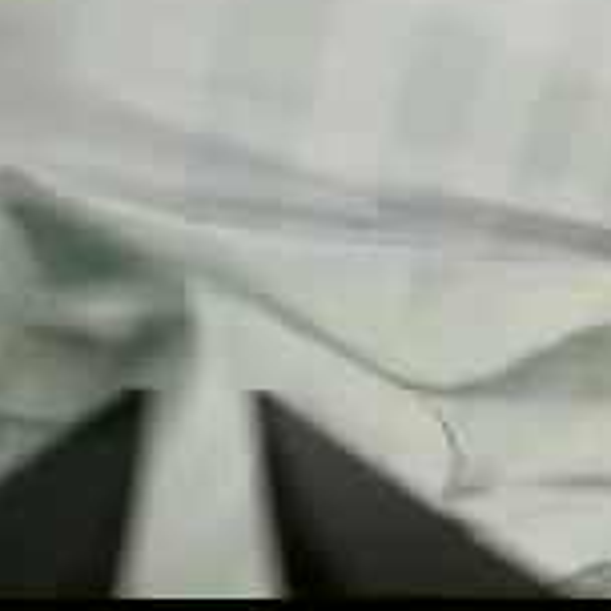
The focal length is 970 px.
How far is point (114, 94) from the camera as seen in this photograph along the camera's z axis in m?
0.215

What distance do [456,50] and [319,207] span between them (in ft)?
0.233

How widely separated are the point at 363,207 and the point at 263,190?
0.146 ft

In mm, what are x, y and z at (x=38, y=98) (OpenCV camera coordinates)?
(-57, -44, 201)

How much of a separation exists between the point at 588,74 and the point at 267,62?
17.0 centimetres

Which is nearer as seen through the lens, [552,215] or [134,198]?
[134,198]

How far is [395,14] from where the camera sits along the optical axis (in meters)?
0.278

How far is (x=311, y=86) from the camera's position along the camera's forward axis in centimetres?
26.2

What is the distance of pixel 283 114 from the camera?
25.7cm

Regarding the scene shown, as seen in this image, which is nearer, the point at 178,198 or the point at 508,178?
the point at 178,198

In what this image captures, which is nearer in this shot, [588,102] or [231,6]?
[231,6]

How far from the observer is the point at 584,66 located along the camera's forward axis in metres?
0.366

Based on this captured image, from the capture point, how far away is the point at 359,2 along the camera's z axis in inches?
10.44

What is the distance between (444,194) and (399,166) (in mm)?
29

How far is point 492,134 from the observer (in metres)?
0.335

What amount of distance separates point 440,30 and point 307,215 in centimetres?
7.3

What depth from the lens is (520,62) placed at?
333mm

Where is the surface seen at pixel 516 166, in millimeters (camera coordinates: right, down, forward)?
(76, -50, 354)

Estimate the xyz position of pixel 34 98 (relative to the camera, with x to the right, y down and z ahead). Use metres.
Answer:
(-0.058, -0.044, 0.200)

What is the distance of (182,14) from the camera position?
0.730 ft
